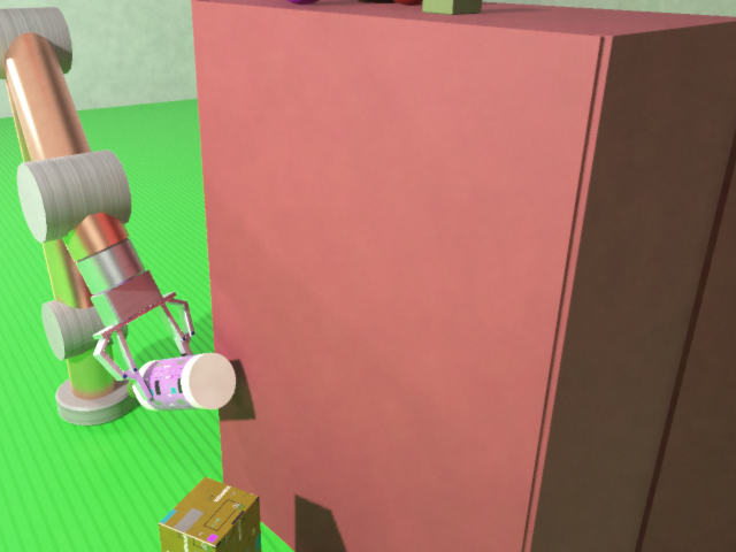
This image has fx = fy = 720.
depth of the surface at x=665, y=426 The camera is 75.6 cm from the surface at x=665, y=426.
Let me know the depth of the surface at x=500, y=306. Its depth is about 55.0 cm.
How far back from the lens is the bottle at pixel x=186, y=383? Maybe 80.0 cm.
